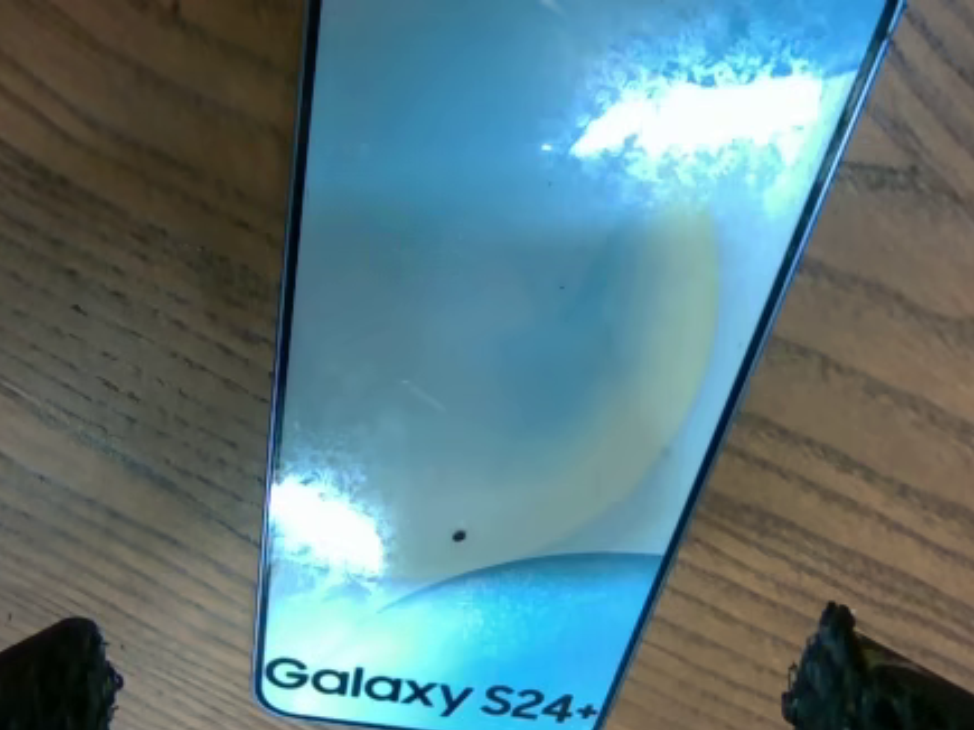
What would it take, sideways and vertically, for the arm to point at the phone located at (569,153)?
1.5 cm to the right, 6.0 cm up
